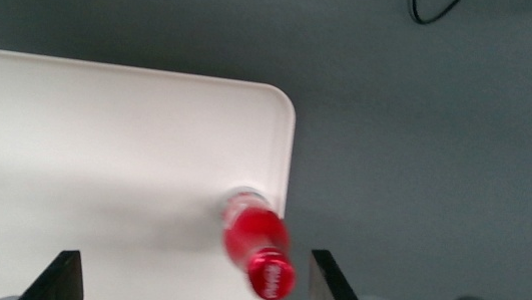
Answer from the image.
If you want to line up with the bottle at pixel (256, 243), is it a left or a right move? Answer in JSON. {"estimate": "right"}
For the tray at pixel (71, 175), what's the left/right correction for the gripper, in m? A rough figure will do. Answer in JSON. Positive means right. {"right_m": -0.13}
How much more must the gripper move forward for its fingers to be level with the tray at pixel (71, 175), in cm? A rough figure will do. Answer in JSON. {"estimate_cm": 22}
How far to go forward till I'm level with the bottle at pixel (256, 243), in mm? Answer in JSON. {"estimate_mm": 86}
